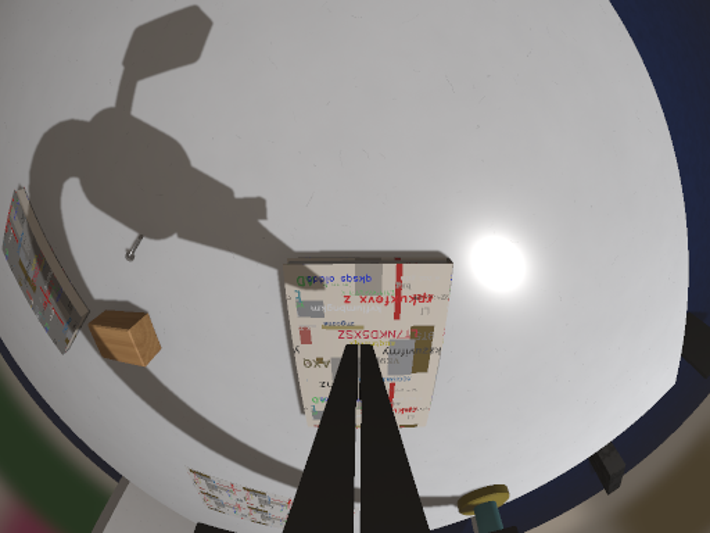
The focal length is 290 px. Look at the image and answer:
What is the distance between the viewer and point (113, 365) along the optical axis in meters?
0.267

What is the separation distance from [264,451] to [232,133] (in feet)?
1.142

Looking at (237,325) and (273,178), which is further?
(237,325)

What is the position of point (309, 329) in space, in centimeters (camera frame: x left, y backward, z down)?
(3.4, -21.3, 4.7)

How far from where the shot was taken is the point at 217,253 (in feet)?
0.682

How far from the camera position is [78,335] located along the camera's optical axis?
0.837 feet

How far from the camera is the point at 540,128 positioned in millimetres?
166

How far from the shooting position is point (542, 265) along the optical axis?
0.667 feet

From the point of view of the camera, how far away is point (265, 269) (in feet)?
0.694

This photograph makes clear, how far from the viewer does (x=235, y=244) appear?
0.673 feet

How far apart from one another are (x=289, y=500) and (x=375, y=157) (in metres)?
0.497

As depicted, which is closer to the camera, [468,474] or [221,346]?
[221,346]

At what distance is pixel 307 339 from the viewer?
21.6 cm

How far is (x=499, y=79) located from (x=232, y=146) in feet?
0.636

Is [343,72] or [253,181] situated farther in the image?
[253,181]

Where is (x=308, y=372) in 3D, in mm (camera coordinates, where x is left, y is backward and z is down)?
(39, -229, 88)

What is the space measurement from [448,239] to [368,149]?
8.4 cm
